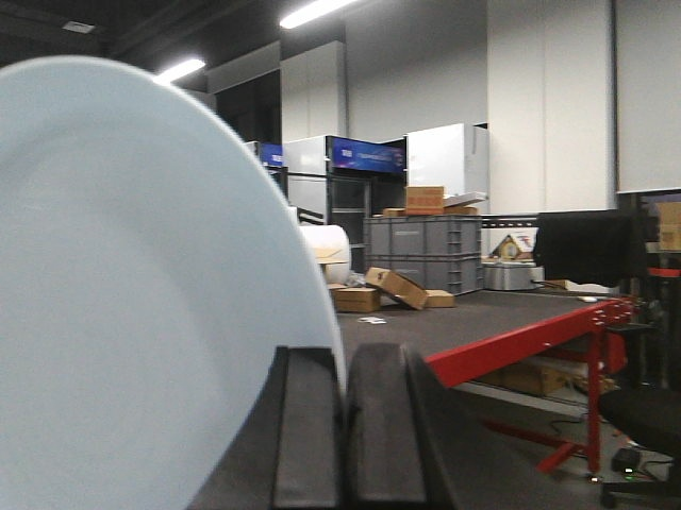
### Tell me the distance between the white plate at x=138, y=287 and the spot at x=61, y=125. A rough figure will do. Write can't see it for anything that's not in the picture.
0.05m

